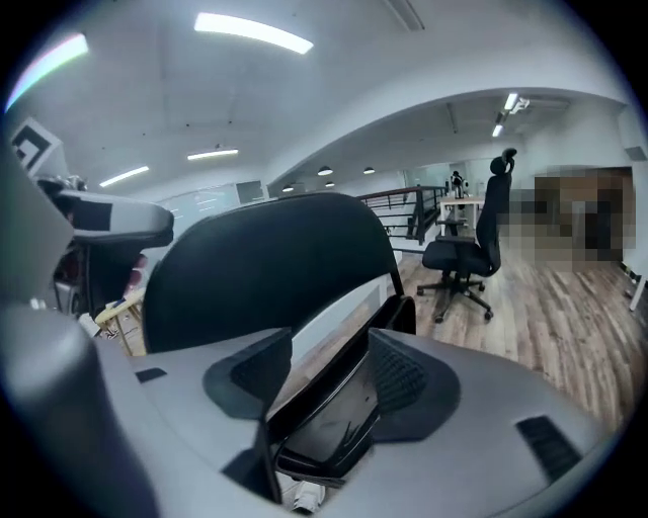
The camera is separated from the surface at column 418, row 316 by 105 cm.
